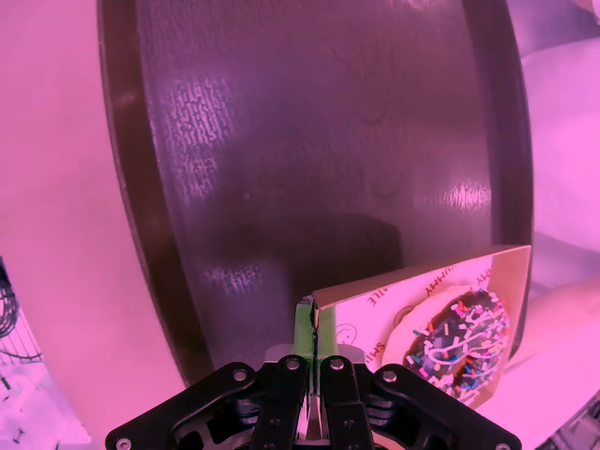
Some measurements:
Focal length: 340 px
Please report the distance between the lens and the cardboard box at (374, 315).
16.4 cm
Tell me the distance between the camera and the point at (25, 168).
33.0 cm
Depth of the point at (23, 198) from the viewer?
33.8 cm
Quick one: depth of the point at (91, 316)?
39.7 cm
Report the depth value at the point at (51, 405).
50.7 cm
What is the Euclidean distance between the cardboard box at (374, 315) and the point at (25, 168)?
44.5 cm
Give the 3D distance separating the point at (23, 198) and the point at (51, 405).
47.2 cm
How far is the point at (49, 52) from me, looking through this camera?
30.2 cm
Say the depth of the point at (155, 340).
42.8 cm
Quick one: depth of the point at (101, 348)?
41.0 cm
